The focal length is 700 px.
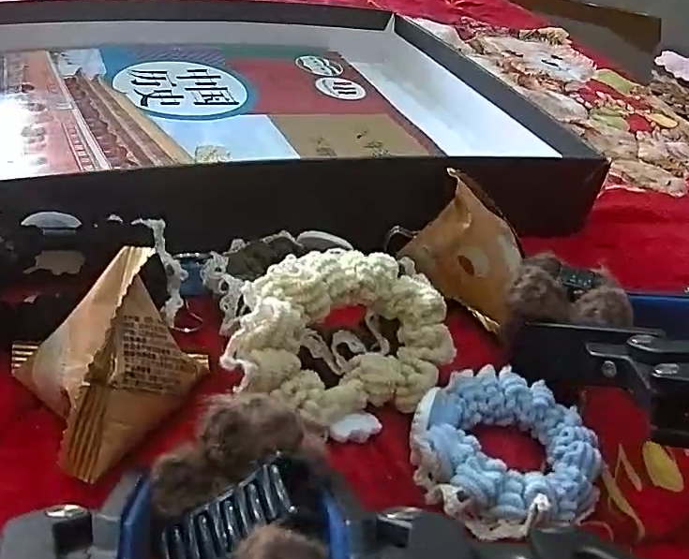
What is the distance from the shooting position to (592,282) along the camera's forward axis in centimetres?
23.5

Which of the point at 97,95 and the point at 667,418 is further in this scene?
the point at 97,95

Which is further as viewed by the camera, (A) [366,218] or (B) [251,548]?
(A) [366,218]

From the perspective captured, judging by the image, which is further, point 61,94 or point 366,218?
point 61,94

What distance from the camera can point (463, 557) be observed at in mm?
90

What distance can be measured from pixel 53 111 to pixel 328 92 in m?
0.16

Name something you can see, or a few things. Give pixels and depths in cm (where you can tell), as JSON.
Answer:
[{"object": "box", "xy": [221, 205], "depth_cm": 23.7}, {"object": "tan packet", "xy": [465, 257], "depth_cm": 25.6}, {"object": "gold triangular packet", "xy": [113, 364], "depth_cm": 16.4}, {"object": "pale blue crocheted scrunchie", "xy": [498, 458]}, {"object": "printed sheet", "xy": [165, 111], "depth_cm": 33.3}, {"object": "cream scrunchie", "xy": [334, 341], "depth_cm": 21.1}]

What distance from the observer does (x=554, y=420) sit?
0.21 metres

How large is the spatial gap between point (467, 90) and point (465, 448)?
28.1cm

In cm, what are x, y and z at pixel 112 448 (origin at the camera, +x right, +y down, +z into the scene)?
(-5.7, 4.2, 16.2)

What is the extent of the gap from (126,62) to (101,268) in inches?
8.43

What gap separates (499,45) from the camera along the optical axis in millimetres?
590

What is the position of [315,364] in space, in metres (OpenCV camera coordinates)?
(-0.009, 0.025, 0.208)

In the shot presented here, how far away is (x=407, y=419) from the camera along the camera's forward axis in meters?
0.21

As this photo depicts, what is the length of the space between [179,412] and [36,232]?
70mm

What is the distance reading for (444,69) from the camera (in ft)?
1.40

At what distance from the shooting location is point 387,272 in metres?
0.21

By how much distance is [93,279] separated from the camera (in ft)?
0.67
